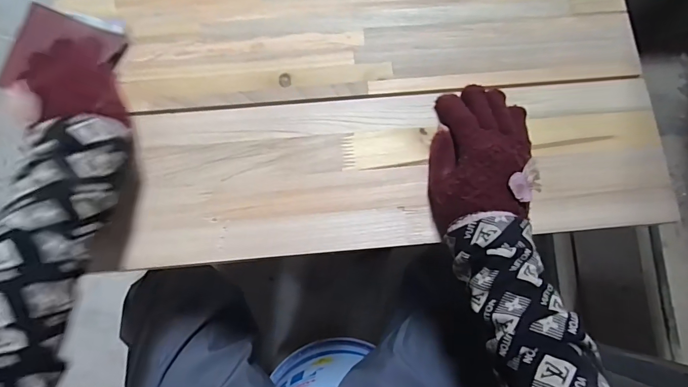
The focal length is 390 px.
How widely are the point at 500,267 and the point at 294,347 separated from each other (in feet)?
1.943

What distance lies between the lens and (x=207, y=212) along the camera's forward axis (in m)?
0.399

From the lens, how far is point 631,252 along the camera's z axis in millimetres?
523

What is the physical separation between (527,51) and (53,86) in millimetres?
474

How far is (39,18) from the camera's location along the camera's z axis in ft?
1.423

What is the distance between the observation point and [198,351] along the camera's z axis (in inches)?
18.72

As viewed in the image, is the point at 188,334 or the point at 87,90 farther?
the point at 188,334

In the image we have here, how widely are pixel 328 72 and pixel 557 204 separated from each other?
0.901 feet

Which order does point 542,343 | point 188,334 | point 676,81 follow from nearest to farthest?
point 542,343, point 188,334, point 676,81

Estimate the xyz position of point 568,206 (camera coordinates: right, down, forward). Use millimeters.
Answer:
(227, 13, 391)

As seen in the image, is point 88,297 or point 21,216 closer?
point 21,216

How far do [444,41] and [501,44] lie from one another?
0.207 ft

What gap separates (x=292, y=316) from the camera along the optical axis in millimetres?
816

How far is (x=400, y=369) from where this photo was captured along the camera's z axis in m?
0.424

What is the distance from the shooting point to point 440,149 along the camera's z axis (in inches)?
15.21

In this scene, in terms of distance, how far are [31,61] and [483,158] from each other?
18.77 inches

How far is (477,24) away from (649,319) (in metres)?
0.432

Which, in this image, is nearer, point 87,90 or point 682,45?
point 87,90

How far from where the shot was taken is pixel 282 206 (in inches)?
15.60

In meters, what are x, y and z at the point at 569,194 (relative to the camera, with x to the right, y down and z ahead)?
(0.230, 0.001, 0.395)

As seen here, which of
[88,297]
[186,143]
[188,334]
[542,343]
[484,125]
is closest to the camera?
[542,343]

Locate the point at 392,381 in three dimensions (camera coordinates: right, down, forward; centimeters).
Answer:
(5.2, 19.8, 41.7)

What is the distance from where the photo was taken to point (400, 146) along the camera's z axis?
0.409 m
